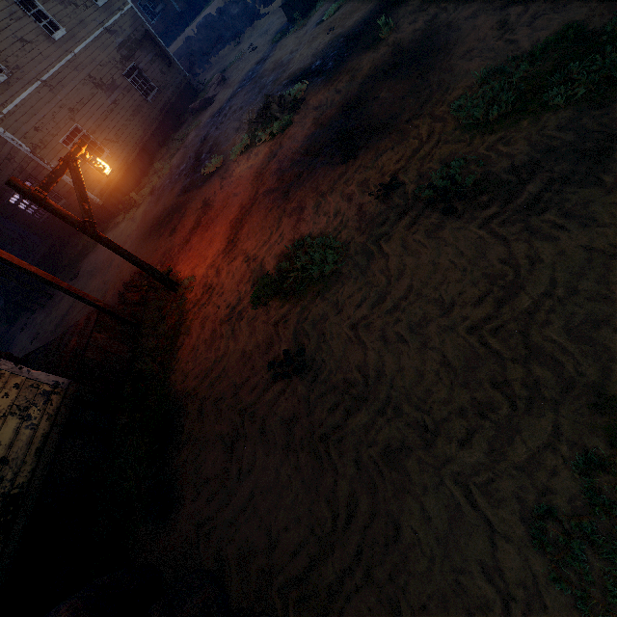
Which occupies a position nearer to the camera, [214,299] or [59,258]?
[214,299]

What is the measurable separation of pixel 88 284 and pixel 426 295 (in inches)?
508

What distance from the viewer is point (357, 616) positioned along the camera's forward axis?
2.53 metres

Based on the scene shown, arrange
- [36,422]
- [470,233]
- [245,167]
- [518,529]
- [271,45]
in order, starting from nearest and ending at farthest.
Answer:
[518,529]
[470,233]
[36,422]
[245,167]
[271,45]

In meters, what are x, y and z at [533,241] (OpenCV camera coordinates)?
(2.40, -0.72, 3.29)

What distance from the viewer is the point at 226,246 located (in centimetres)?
720

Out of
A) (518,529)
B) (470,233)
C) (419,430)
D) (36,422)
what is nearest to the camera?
(518,529)

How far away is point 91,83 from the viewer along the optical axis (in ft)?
48.4

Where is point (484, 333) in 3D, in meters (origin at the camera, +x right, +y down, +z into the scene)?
(1.75, 0.24, 3.07)

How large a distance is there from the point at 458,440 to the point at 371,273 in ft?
7.67

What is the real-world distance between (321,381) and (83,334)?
559 cm

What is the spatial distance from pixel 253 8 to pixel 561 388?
28962mm

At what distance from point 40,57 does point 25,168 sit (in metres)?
4.83

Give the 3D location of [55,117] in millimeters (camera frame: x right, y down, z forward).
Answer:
(-10876, -8224, 13258)

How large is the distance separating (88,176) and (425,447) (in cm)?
1728

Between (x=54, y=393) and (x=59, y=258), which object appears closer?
(x=54, y=393)

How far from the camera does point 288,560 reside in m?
3.02

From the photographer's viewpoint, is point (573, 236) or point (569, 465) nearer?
point (569, 465)

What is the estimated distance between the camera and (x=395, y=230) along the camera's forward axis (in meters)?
4.46

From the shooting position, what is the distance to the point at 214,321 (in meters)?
5.88

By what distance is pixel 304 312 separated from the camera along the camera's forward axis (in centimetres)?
468

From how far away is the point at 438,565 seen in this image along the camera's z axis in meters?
2.42

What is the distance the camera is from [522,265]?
3227 millimetres
